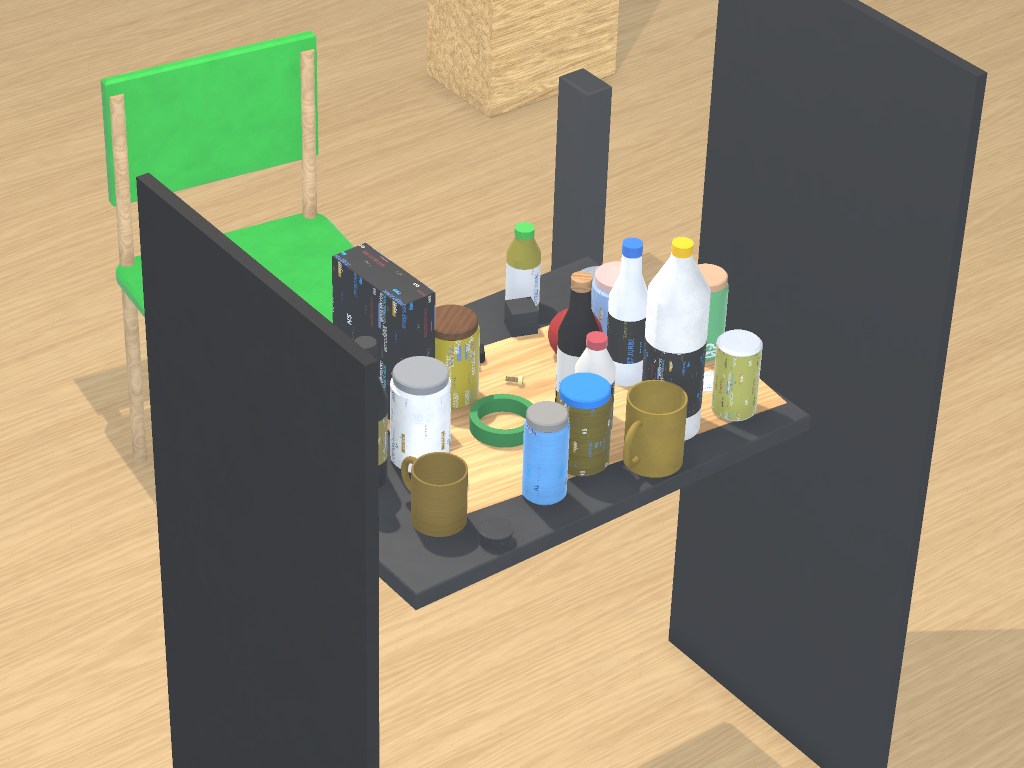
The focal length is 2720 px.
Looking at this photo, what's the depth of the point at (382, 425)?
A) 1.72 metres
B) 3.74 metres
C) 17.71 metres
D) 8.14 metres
B)
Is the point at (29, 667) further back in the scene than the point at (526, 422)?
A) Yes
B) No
A)
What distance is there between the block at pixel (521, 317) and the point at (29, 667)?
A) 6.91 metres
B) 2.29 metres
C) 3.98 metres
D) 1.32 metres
D)
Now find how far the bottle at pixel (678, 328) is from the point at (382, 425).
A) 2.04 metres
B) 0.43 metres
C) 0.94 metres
B)
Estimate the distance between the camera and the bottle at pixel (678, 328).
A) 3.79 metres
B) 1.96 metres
A)
